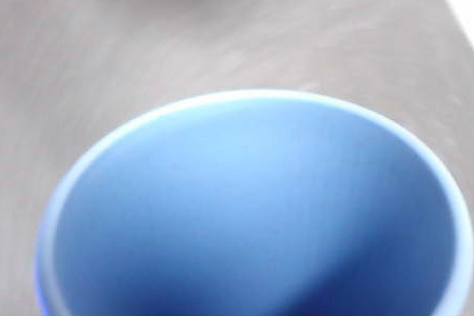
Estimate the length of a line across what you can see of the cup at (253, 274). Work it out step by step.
Physical span ~ 6.8 cm
Edges: (38, 274), (471, 274)
Apparent span = 471 - 38 = 433 px
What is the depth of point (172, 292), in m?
0.13
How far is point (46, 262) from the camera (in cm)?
7.6
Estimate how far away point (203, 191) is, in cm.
11.9
